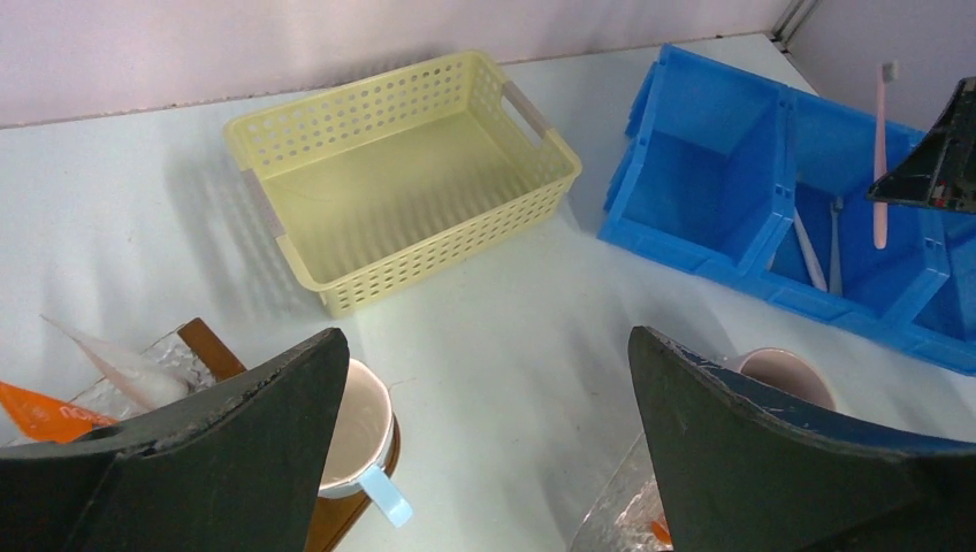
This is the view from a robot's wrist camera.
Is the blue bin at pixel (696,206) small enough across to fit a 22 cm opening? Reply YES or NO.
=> YES
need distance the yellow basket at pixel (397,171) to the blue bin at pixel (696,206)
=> I'd say 36.3 cm.
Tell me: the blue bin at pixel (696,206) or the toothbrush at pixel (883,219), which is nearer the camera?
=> Pretty sure it's the toothbrush.
